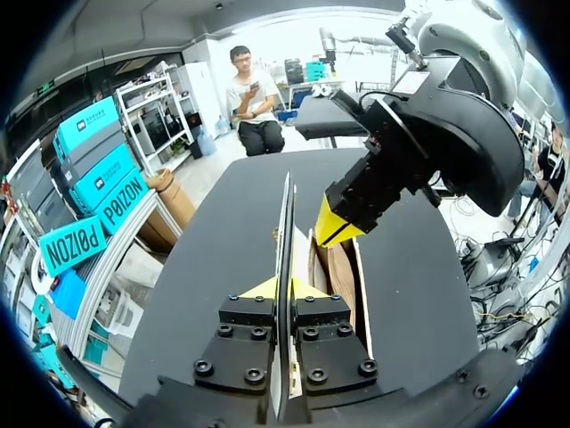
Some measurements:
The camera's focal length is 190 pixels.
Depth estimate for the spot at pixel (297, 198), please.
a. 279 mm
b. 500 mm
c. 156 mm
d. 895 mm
b. 500 mm
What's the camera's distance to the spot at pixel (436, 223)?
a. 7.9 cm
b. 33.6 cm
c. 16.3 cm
b. 33.6 cm
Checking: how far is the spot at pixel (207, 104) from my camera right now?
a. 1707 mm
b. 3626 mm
b. 3626 mm
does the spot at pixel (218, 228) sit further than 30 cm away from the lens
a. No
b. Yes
b. Yes
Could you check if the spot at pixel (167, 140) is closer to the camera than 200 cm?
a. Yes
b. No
b. No
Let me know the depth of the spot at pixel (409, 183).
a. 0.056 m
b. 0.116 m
b. 0.116 m
